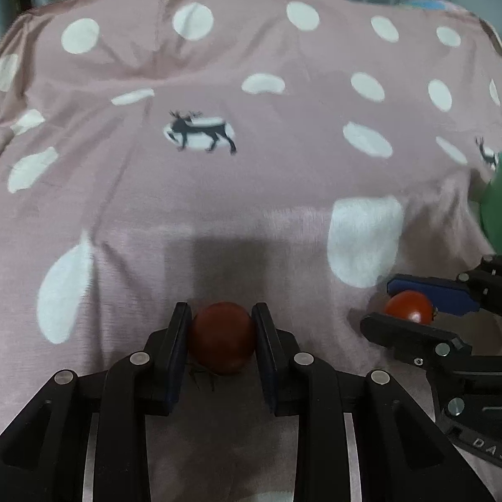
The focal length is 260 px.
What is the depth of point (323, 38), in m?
0.330
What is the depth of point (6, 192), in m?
0.189
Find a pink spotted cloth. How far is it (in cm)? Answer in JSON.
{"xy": [183, 193], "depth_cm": 17.5}
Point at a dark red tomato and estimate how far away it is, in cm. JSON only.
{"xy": [223, 337], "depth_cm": 9.6}
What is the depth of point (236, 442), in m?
0.089
